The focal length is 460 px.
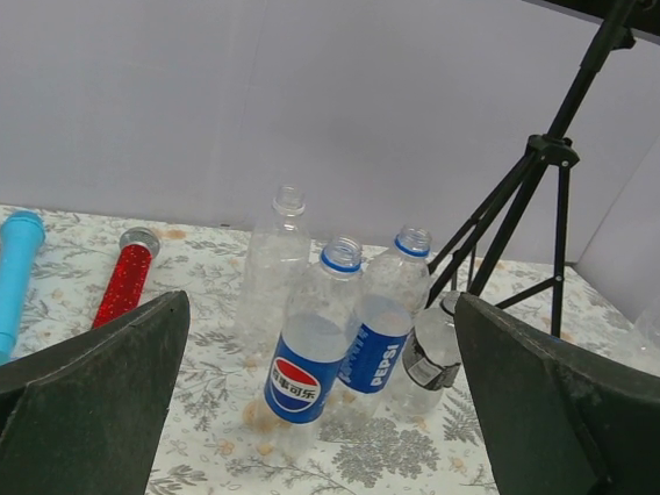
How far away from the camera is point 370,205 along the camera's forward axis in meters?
0.81

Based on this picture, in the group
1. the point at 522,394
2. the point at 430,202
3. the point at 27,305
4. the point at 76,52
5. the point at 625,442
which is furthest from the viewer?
the point at 430,202

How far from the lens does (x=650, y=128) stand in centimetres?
86.7

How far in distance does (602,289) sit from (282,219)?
816 mm

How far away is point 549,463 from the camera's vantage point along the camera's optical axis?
3.50 inches

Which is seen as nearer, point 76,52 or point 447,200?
point 76,52

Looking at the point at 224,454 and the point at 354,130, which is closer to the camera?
the point at 224,454

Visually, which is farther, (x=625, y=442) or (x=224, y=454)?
(x=224, y=454)

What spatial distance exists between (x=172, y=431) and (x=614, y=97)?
0.88 metres

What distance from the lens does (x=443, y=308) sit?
466 mm

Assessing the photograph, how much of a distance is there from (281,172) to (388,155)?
0.18 m

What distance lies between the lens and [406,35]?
66.6 cm

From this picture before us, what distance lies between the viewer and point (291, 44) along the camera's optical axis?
0.64 metres

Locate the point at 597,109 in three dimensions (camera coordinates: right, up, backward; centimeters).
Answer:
(48.4, 24.9, -81.9)

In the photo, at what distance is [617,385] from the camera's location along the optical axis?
0.254 feet

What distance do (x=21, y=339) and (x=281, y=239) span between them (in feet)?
0.95

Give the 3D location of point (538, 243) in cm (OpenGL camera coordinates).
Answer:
(44.3, 0.9, -96.7)

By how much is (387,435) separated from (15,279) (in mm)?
438

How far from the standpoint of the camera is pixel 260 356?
1.756 feet

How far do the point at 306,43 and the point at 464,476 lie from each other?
0.58 meters

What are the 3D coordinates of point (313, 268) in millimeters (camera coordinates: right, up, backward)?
(-12, -16, -341)

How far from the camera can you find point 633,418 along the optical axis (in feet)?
0.21

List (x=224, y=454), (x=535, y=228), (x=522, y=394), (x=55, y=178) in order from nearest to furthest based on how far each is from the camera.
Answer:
(x=522, y=394) < (x=224, y=454) < (x=55, y=178) < (x=535, y=228)
